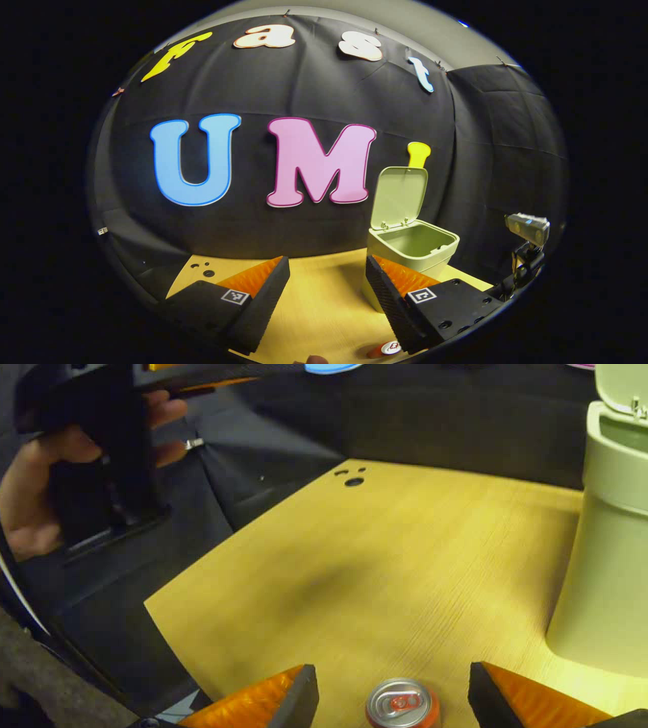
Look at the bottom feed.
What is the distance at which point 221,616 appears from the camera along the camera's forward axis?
500 mm

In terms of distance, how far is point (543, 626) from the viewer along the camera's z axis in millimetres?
297

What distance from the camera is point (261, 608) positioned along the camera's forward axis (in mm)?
489

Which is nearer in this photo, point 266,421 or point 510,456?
point 510,456

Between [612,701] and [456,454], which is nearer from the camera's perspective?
[612,701]

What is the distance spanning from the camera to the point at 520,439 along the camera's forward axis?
487 mm

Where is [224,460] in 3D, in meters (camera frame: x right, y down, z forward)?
(-0.344, -0.317, 0.964)

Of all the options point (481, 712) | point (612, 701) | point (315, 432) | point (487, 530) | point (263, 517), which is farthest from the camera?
point (315, 432)

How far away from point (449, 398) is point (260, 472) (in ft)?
2.204

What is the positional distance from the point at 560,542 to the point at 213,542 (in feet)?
3.223

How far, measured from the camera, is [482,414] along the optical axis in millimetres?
499

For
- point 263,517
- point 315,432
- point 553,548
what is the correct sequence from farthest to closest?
point 315,432
point 263,517
point 553,548

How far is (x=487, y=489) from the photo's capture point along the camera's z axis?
0.590 metres

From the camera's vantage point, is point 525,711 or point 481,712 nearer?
point 525,711

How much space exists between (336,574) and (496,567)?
0.255m

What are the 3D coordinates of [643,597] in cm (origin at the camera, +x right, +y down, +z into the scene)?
(25.5, 5.1, 14.5)

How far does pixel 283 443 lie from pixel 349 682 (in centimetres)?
83.1

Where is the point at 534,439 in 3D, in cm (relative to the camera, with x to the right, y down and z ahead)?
(39.6, -24.1, 46.3)

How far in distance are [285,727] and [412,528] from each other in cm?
50.2

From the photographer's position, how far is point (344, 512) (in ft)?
2.198

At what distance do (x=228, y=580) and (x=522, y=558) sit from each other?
1.724ft

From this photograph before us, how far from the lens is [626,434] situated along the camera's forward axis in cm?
19.5

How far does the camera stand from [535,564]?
1.257 ft
